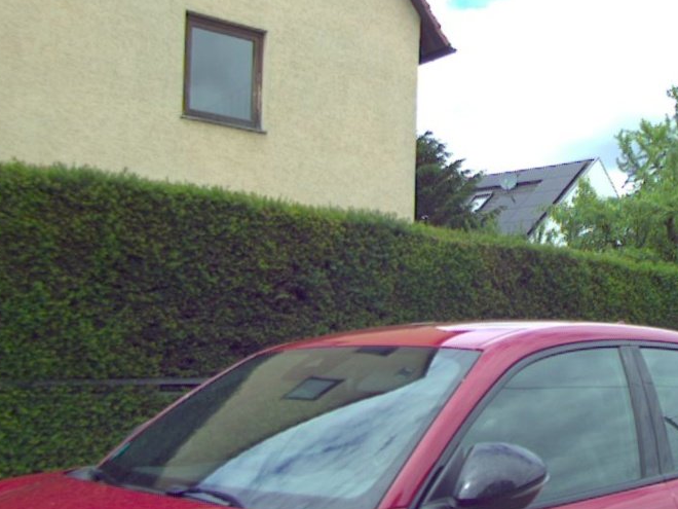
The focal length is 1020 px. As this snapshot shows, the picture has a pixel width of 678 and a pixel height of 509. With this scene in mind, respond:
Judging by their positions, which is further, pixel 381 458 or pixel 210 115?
pixel 210 115

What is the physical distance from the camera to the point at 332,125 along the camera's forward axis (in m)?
14.8

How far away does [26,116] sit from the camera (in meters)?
12.3

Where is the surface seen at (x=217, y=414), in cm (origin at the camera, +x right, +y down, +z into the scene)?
(-45, 57, 378)

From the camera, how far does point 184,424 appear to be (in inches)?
146

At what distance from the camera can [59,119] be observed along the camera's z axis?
41.2 ft

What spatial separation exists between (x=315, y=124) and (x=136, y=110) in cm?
269

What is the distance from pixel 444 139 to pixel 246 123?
67.3ft

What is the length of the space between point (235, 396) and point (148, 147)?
973cm

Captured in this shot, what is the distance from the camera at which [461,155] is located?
1334 inches

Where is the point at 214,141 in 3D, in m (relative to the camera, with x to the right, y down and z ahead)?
(-1.64, -1.41, 13.72)

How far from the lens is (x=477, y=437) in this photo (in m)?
3.85

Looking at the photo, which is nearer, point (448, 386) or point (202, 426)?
point (448, 386)

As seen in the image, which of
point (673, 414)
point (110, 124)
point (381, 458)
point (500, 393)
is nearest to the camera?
point (500, 393)

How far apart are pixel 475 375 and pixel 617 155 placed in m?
50.2

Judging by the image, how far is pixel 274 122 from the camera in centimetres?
1426

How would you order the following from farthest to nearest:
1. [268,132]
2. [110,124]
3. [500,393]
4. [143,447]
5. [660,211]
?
[660,211] > [268,132] > [110,124] > [143,447] > [500,393]

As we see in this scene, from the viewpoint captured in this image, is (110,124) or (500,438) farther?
(110,124)

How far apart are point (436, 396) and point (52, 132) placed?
10.6m

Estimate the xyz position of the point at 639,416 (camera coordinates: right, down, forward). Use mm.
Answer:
(960, 498, 3196)

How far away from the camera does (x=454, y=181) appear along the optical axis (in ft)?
115

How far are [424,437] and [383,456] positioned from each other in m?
0.37

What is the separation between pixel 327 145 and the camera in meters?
14.7
